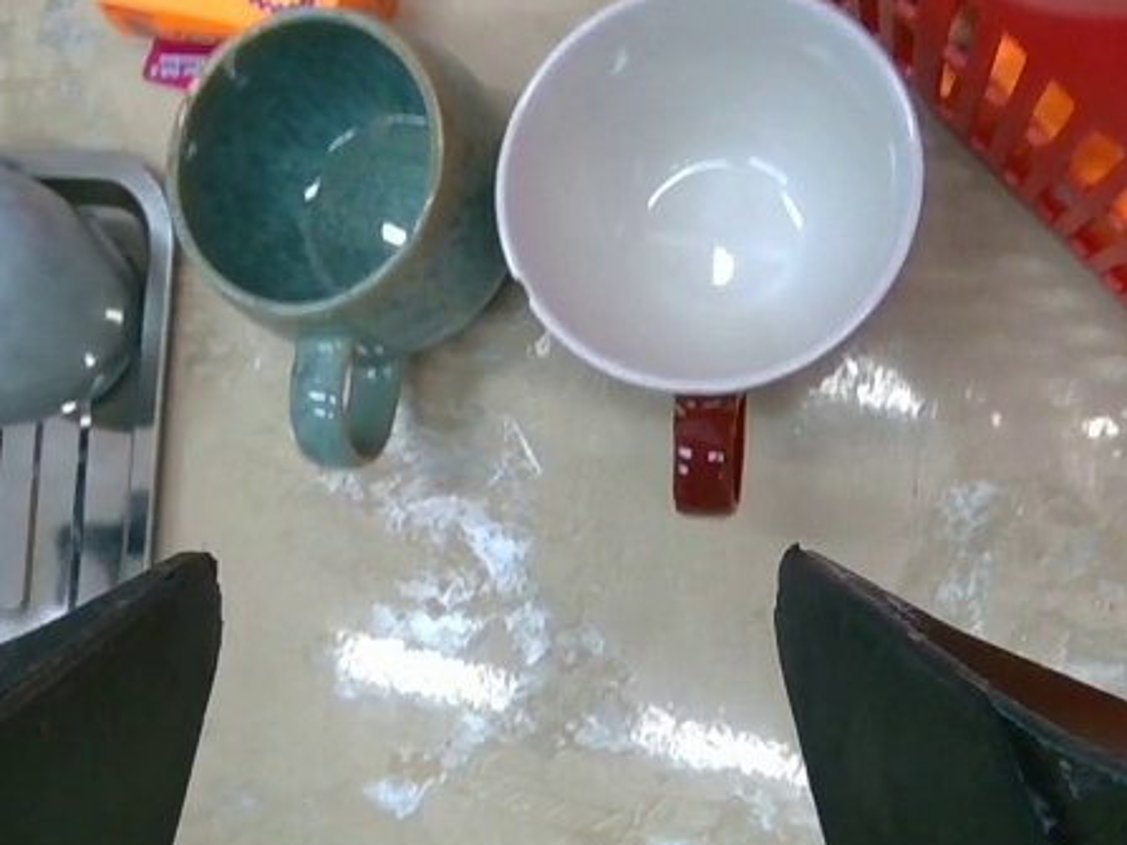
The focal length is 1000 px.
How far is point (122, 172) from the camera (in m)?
0.395
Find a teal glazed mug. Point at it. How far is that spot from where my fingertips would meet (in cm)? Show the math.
Where the fingertips would meet: pixel (494, 573), depth ≈ 14.9 cm
Teal glazed mug: pixel (336, 147), depth ≈ 36.5 cm
Forward = object depth − fingertip depth = 36.5 − 14.9 = 21.6 cm
Right of the fingertips ≈ -6.0 cm
Down from the fingertips ≈ -13.1 cm
Straight-line distance = √(forward² + right² + down²) = √(21.6² + (-6.0)² + (-13.1)²) = 26.0 cm
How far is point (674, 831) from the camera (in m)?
0.344
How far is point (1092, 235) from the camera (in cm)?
28.1
